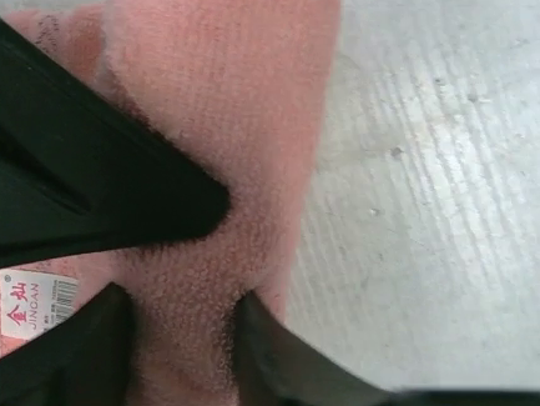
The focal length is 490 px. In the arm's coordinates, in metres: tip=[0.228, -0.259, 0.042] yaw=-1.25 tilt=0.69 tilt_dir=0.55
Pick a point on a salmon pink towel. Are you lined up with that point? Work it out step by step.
Salmon pink towel: at (226, 71)
Going straight down, the gripper lands at: (181, 295)
Error right in the image ≈ 0.014 m
Error up in the image ≈ 0.063 m
Image right, in the arm's axes = (cos(yaw), sin(yaw)) = (cos(-1.25), sin(-1.25)) = (0.315, -0.949)
Image up, in the arm's axes = (-sin(yaw), cos(yaw)) = (0.949, 0.315)
Move = error right × image right + error up × image up = 0.014 × (0.315, -0.949) + 0.063 × (0.949, 0.315) = (0.064, 0.007) m
New position = tip + move = (0.228, -0.259) + (0.064, 0.007) = (0.292, -0.252) m
Length of the move = √(0.064² + 0.007²) = 0.064 m
Lined up (within 0.02 m)? 0.064 ≥ 0.02, so no
